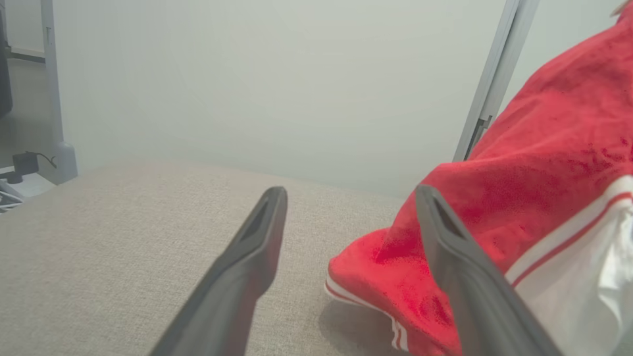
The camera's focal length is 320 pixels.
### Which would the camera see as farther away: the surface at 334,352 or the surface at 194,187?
Of the surface at 334,352 and the surface at 194,187, the more distant from the viewpoint is the surface at 194,187.

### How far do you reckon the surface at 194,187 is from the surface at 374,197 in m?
The distance of the surface at 194,187 from the surface at 374,197 is about 0.262 m.

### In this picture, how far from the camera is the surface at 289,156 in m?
The surface at 289,156 lies at roughly 0.791 m from the camera.

